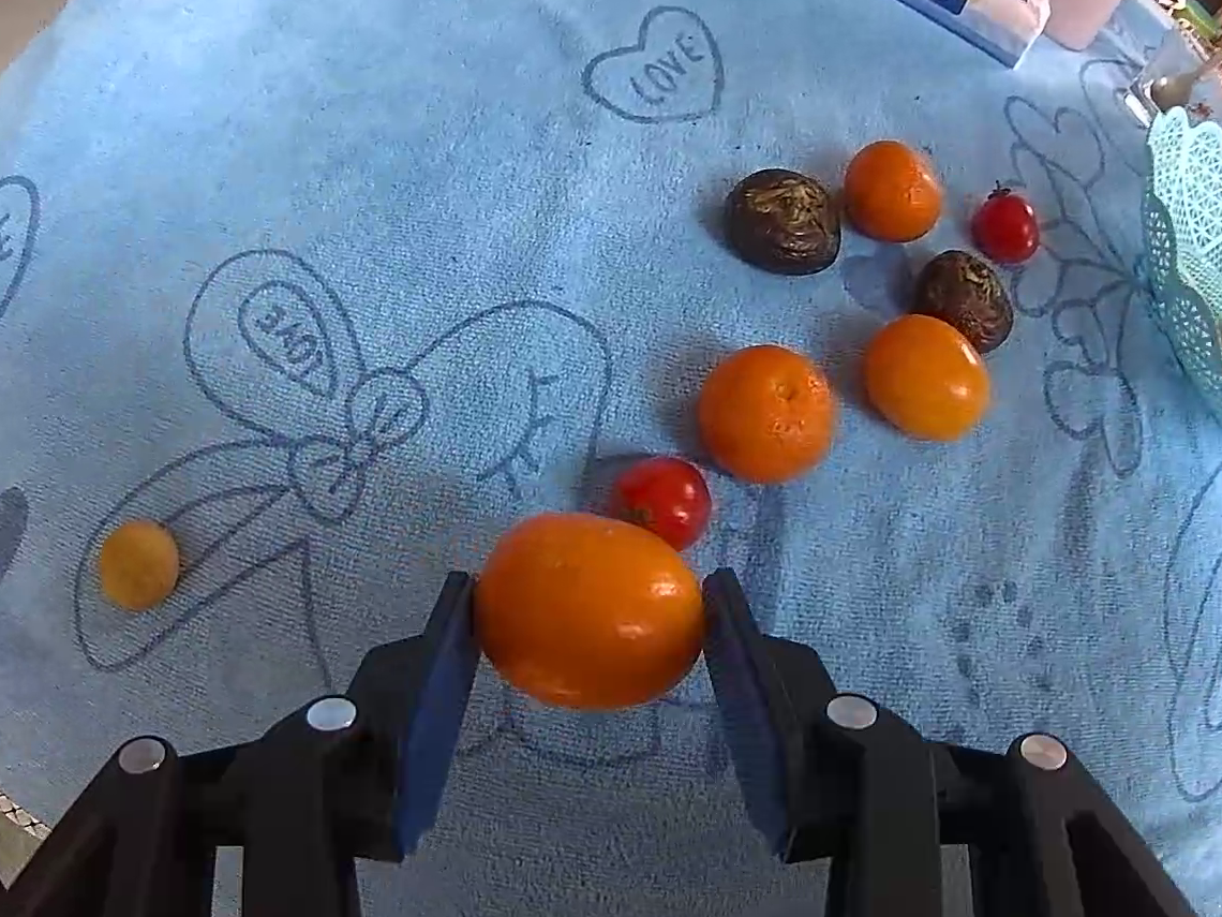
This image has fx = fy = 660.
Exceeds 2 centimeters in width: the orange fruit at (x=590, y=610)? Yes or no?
Yes

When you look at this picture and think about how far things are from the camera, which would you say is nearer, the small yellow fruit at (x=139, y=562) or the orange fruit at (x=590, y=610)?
The orange fruit

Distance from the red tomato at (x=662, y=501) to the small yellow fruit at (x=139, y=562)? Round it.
~15 centimeters

